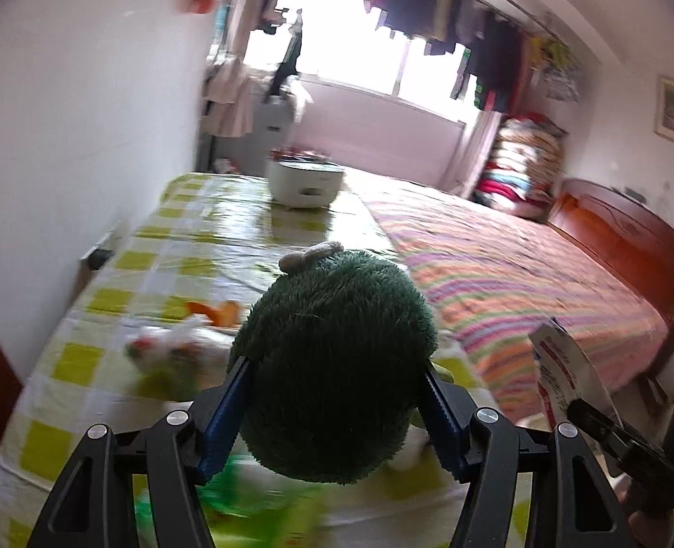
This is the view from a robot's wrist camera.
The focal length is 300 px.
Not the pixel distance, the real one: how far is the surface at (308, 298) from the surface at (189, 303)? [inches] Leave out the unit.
9.8
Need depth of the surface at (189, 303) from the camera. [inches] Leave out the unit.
11.8
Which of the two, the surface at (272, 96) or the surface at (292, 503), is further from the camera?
surface at (272, 96)
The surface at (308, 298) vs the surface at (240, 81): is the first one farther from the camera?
no
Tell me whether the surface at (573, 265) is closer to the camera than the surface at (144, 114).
no
